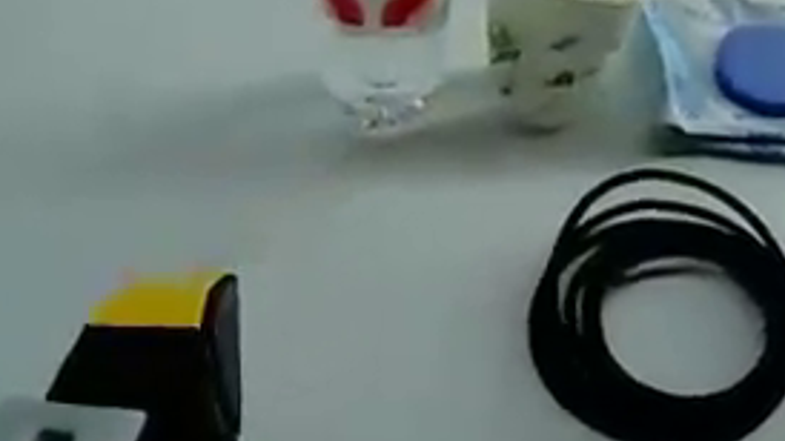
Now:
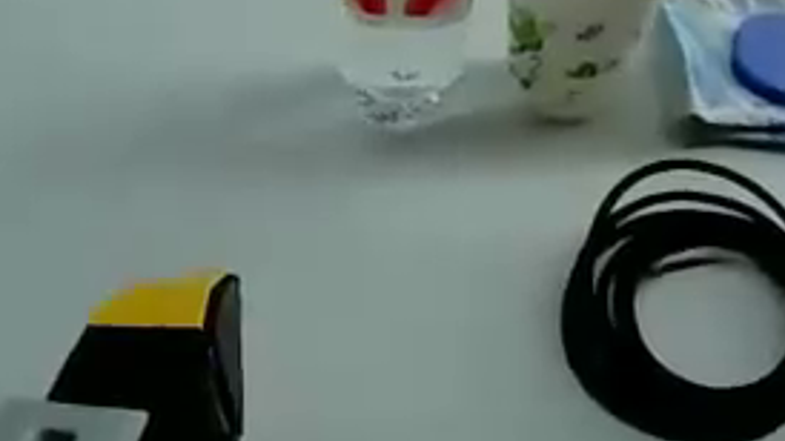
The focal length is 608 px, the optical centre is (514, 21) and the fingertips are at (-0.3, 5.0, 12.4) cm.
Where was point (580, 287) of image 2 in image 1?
[547, 296]
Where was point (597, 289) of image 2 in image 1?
[564, 298]
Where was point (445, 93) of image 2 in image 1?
[428, 100]
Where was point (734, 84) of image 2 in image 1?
[716, 95]
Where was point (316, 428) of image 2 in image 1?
[307, 430]
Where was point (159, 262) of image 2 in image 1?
[154, 261]
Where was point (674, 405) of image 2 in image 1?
[642, 413]
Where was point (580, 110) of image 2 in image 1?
[559, 118]
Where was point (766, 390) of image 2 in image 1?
[735, 399]
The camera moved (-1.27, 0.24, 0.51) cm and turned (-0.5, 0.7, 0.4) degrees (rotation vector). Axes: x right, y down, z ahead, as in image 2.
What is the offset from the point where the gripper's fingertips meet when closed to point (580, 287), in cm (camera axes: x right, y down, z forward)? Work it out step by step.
Same point in image 1: (547, 296)
Lens distortion: noticeable, but triangulation still works here
Without the rotation = (547, 296) rotated by (0.5, -0.7, -0.4) degrees = (541, 289)
Parallax in x = 541 - 580 = -39 px
Pixels from centre = 541 - 514 = 27 px
Depth = (focal length * move right - pixels from centre * move ahead) / parallax = (608 * (-1.27) - 27 * 0.51) / (-39) = (-772.16 - 13.77) / (-39) = -785.93 / (-39) = 20.2 cm
Right of the camera ≈ 2.3 cm
Down from the camera ≈ 9.5 cm
Offset = (right, down, depth) - fingertips = (2.3, 9.5, 20.2) - (-0.3, 5.0, 12.4) = (2.6, 4.5, 7.8) cm
Would closing now pinch that exact spot? no
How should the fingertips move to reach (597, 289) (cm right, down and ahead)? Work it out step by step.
Same point in image 1: (564, 298)
Lens distortion: noticeable, but triangulation still works here
Without the rotation = (564, 298) rotated by (0.5, -0.7, -0.4) degrees = (558, 291)
Parallax in x = 558 - 597 = -39 px
Pixels from centre = 558 - 514 = 44 px
Depth = (focal length * move right - pixels from centre * move ahead) / parallax = (608 * (-1.27) - 44 * 0.51) / (-39) = (-772.16 - 22.44) / (-39) = -794.6 / (-39) = 20.4 cm
Right of the camera ≈ 3.0 cm
Down from the camera ≈ 9.7 cm
Offset = (right, down, depth) - fingertips = (3.0, 9.7, 20.4) - (-0.3, 5.0, 12.4) = (3.3, 4.7, 8.0) cm
Would closing now pinch that exact spot? no
